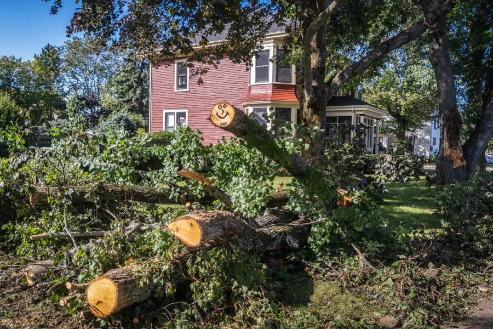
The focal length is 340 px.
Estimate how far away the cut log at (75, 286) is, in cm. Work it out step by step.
Edge pixels: (65, 284), (88, 285)
Physical size ~ 20.9 cm
Size in pixels = sqrt((88 - 65)**2 + (285 - 284)**2) = 23 px
Depth = focal length * physical size / size in pixels = 340 * 20.9 / 23 = 309.0 cm
